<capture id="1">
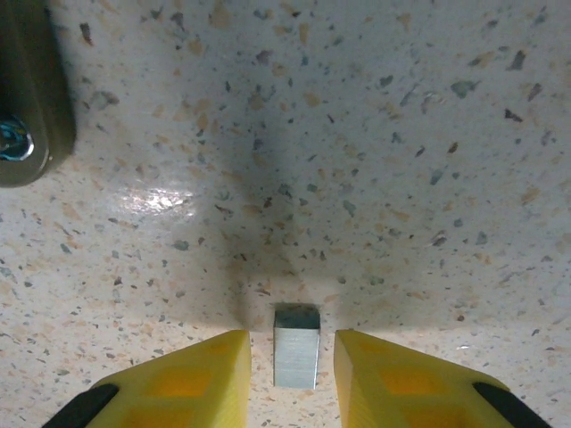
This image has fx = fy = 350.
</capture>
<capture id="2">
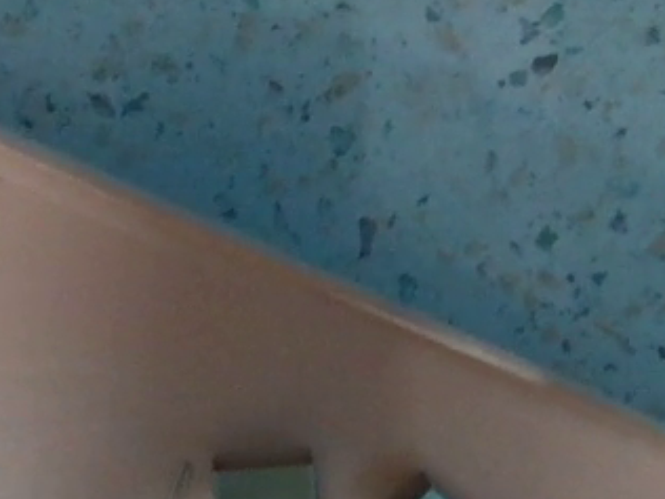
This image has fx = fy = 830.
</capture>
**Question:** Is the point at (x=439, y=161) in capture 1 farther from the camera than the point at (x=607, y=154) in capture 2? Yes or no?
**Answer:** No.

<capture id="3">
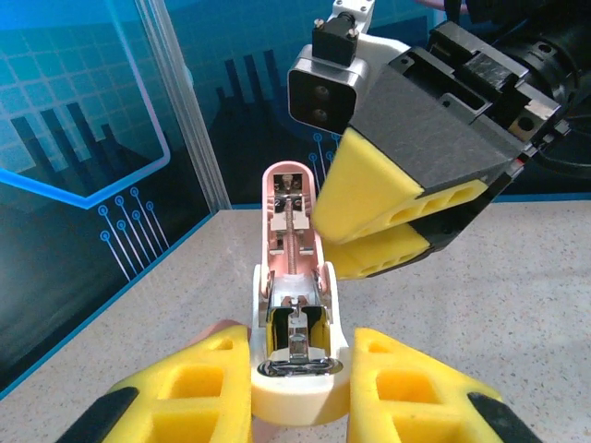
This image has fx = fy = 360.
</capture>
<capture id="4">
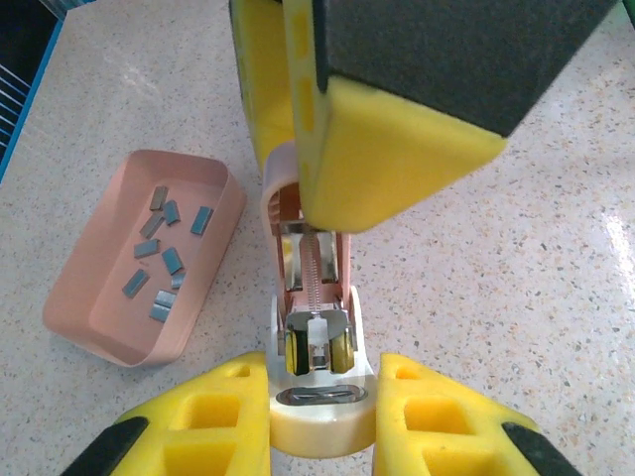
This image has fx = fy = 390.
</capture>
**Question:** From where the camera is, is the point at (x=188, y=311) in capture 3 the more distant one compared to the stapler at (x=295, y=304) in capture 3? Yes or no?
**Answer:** Yes.

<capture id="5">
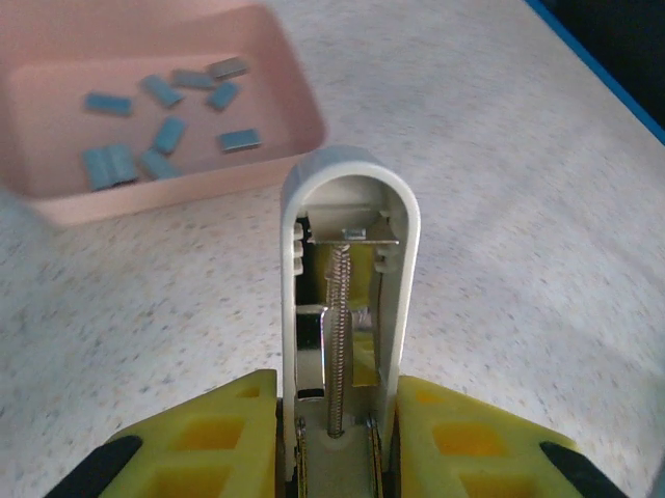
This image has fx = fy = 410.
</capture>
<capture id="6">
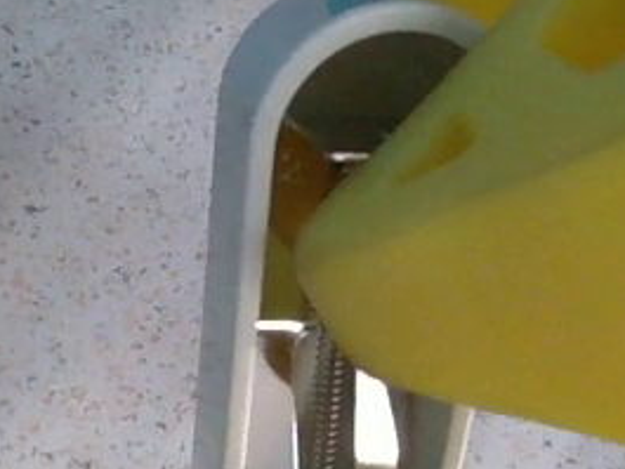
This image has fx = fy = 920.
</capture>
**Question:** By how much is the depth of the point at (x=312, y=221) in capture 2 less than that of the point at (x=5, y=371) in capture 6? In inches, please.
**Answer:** 6.5 inches.

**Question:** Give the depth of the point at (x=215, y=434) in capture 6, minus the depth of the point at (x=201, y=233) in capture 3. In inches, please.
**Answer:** -25.7 inches.

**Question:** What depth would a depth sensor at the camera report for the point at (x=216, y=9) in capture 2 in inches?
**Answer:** 3.8 inches.

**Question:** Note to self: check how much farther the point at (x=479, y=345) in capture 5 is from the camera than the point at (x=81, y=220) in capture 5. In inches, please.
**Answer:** 2.4 inches.

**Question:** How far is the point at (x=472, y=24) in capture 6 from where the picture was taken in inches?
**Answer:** 2.7 inches.

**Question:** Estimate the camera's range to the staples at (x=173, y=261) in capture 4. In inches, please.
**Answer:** 14.0 inches.

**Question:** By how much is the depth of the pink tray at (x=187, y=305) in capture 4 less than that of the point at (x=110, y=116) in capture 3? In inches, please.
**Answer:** 12.4 inches.

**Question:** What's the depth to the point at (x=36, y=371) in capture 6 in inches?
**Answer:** 10.7 inches.

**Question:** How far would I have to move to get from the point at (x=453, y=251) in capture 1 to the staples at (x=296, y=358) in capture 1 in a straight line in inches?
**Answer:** 2.1 inches.

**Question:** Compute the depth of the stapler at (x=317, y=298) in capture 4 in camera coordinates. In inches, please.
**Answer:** 3.6 inches.

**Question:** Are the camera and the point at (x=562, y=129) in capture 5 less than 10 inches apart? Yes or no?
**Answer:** No.

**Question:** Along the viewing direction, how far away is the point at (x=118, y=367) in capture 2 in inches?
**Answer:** 3.9 inches.

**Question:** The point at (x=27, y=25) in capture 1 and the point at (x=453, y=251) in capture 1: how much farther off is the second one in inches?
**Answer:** 1.0 inches.

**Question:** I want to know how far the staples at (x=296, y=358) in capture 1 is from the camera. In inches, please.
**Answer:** 4.0 inches.

